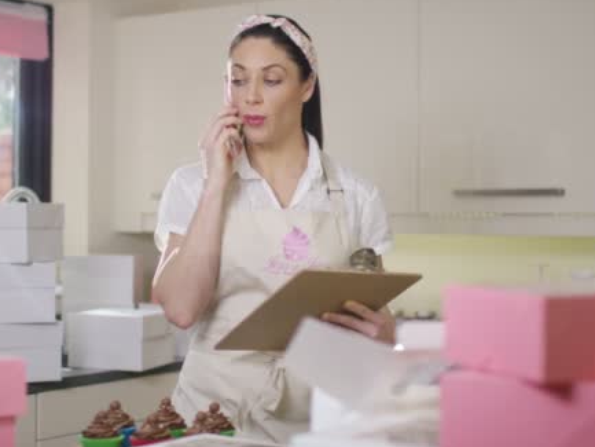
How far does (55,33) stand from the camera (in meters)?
3.83

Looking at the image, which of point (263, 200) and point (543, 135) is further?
point (543, 135)

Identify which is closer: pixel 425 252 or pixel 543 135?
pixel 543 135

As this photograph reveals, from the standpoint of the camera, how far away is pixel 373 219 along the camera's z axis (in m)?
2.37

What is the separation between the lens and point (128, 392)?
123 inches

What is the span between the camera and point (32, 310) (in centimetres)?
285

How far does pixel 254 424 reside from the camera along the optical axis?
6.68ft

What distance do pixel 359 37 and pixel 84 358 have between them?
1.35 metres

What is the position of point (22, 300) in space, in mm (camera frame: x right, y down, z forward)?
(-756, 212, 2841)

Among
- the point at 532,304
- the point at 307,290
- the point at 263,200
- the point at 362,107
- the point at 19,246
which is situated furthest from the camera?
the point at 362,107

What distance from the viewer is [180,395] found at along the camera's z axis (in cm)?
224

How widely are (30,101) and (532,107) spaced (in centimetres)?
186

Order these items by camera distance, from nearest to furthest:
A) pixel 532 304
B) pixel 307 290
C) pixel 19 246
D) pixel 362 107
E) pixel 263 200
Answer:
pixel 532 304
pixel 307 290
pixel 263 200
pixel 19 246
pixel 362 107

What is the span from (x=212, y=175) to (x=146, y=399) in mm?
1185

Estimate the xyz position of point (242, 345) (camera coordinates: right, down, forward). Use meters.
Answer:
(-0.08, 0.18, 1.54)

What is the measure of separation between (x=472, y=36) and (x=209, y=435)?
6.82 ft

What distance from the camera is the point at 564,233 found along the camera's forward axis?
10.0 feet

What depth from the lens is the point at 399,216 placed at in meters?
3.29

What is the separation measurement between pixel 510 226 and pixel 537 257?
1.37 feet

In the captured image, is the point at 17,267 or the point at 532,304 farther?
the point at 17,267

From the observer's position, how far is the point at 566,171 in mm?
3037

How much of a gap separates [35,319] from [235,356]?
0.89m

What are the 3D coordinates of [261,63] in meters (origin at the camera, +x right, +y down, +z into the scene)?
(-0.08, -0.35, 2.26)
